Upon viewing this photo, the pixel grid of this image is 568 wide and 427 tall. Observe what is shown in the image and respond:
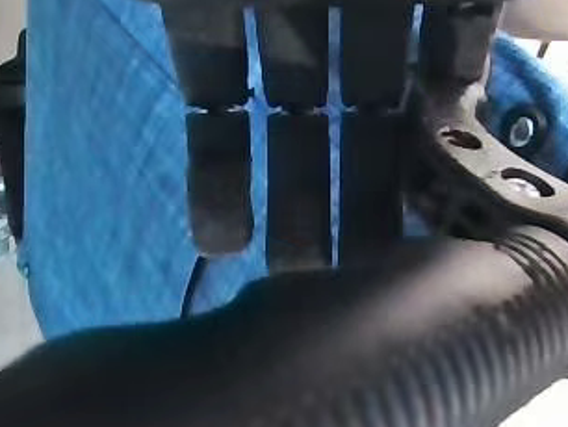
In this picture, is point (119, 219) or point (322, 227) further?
point (119, 219)

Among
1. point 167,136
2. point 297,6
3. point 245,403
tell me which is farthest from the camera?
point 167,136

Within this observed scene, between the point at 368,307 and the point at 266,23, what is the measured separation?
0.07 m

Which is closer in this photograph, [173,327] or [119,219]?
[173,327]

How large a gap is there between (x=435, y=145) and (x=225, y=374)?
71 millimetres

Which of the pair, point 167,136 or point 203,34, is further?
point 167,136

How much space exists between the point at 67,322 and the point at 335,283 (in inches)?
13.17

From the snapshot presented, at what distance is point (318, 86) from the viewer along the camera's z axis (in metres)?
0.12

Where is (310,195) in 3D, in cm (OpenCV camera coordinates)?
(0.6, -0.4, 12.7)

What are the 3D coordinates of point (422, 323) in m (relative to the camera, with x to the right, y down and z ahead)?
(0.016, 0.013, 0.063)

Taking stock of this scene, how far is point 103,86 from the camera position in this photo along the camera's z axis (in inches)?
10.67

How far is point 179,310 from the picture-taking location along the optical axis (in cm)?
24.4

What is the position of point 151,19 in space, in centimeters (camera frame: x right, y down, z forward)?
(-5.3, -7.9, 23.5)

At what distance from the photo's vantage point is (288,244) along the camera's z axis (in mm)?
128

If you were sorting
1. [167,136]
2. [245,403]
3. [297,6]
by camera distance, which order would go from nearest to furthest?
[245,403]
[297,6]
[167,136]

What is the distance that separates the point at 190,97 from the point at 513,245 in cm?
8.2

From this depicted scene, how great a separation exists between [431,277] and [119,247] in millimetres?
233

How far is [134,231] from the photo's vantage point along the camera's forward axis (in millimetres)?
268

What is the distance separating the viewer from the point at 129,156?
263 millimetres

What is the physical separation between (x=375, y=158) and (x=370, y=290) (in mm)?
61

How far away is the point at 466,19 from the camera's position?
0.12m

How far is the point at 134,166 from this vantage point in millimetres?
261

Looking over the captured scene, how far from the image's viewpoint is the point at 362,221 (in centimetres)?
12.3
